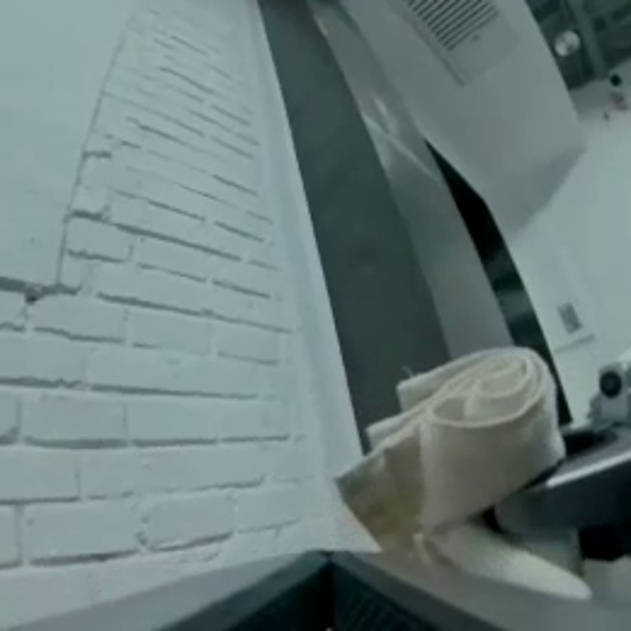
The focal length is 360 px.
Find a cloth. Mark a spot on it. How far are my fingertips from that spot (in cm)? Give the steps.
Where the fingertips would meet: pixel (332, 540), depth ≈ 11.0 cm
Cloth: pixel (476, 433), depth ≈ 13.4 cm
Forward = object depth - fingertip depth = 13.4 - 11.0 = 2.4 cm
Right of the fingertips ≈ 5.8 cm
Down from the fingertips ≈ -3.0 cm
Total distance = √(forward² + right² + down²) = √(2.4² + 5.8² + (-3.0)²) = 7.0 cm
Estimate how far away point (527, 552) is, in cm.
14.9
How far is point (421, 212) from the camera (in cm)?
66.0
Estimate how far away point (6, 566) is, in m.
0.271
